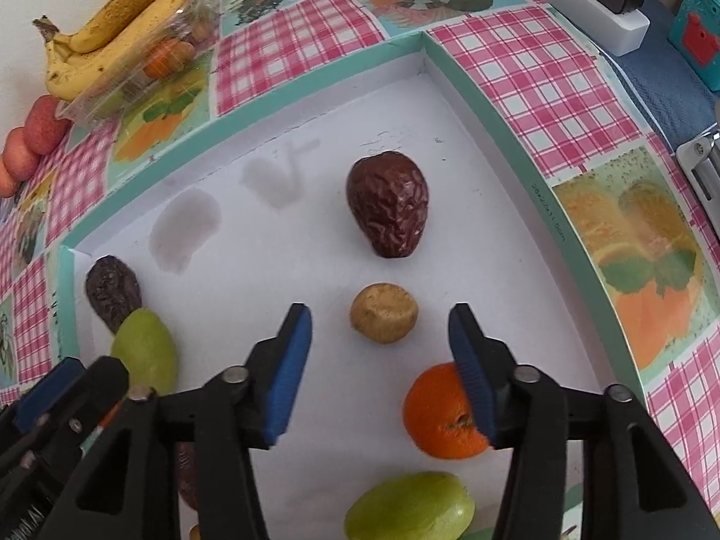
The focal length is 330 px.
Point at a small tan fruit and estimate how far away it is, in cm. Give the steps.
Location: (384, 312)
Endpoints: (357, 294), (411, 330)
Span in the image = sqrt((411 - 357)^2 + (330 - 294)^2) = 65 px
Actual span: about 2.5 cm
Distance = focal length * actual span / span in the image = 330 * 2.5 / 65 = 12.7 cm
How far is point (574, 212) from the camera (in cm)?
14.3
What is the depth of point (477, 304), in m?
0.136
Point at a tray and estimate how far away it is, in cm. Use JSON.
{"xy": [492, 114], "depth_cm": 13.6}
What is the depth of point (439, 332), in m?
0.134
